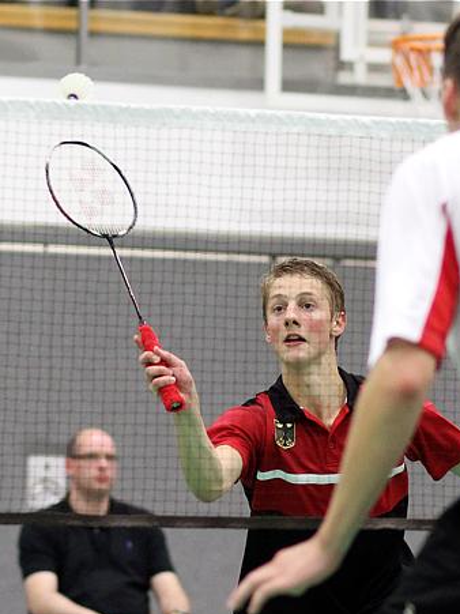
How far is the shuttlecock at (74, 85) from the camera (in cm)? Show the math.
Opposite edges: (59, 86), (93, 86)
Physical size: about 13.4 cm
Size in pixels = 93 - 59 = 34 px
Focal length: about 3050 px
Distance = focal length * physical size / size in pixels = 3050 * 13.4 / 34 = 1202.1 cm
